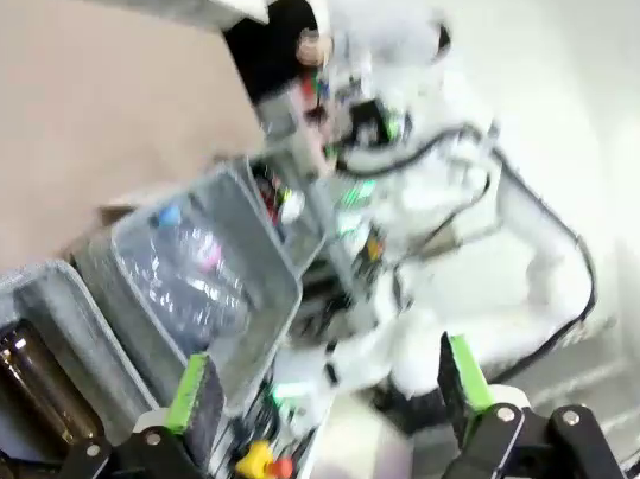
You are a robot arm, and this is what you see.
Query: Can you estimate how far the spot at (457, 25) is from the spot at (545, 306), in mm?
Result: 2911
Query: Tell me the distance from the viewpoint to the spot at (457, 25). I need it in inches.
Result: 114.9
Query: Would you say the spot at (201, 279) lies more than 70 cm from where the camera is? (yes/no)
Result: no
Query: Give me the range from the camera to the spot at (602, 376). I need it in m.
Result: 3.071
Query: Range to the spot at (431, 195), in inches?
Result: 77.7
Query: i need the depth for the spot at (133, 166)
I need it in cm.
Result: 53.1
